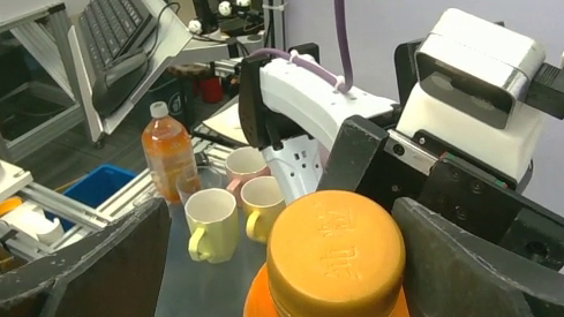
From the end effector fingertips to the smooth orange cap @ (337, 247) it is 32 mm.
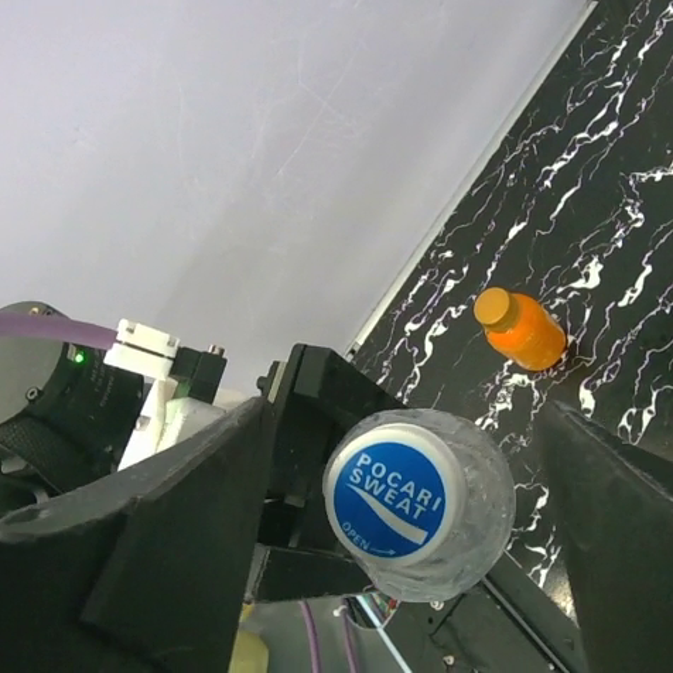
From the end effector fingertips to the orange-coloured bottle it is 408 mm.
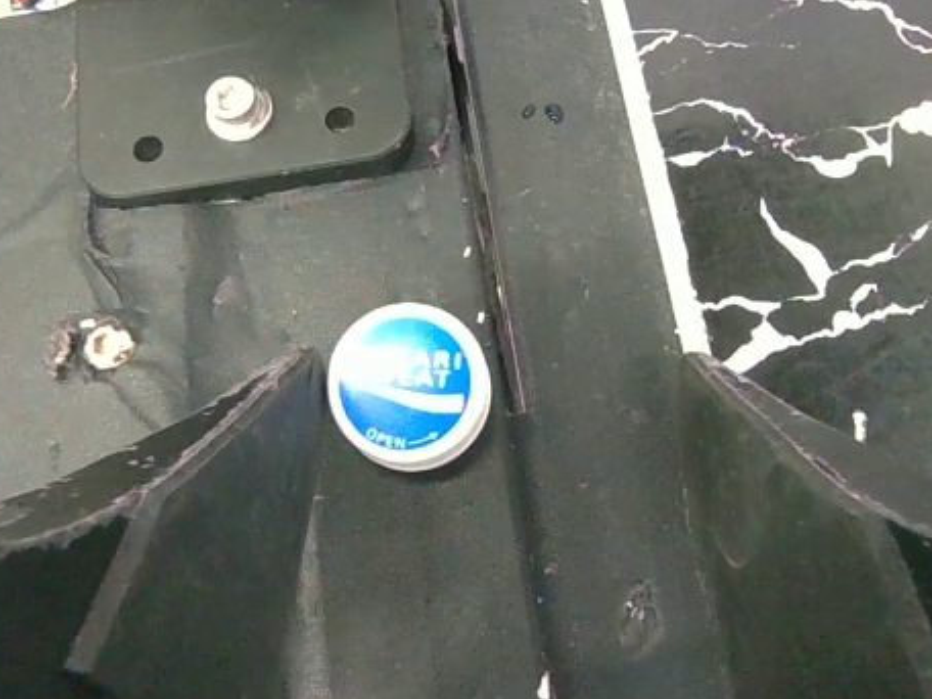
From the end effector fingertips to the cap it is 16 mm.
